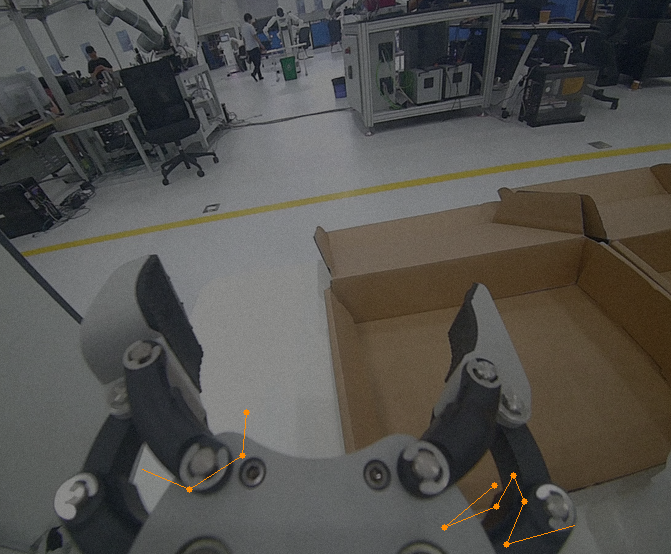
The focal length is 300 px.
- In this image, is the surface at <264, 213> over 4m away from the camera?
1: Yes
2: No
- 2
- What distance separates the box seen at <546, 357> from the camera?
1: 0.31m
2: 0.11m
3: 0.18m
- 1
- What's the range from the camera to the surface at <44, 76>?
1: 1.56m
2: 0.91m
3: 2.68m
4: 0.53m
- 3
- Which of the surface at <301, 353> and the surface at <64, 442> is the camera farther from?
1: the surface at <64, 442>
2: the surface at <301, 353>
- 1
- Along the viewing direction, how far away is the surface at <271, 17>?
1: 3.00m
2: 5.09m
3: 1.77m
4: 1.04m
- 2
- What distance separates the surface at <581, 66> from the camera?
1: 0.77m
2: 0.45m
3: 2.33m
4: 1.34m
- 3
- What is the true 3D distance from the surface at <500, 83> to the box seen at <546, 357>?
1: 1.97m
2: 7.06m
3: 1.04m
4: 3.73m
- 4
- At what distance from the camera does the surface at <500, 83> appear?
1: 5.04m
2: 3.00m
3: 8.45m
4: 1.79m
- 2
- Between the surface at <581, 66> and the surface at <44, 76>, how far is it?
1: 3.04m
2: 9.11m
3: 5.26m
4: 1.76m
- 3
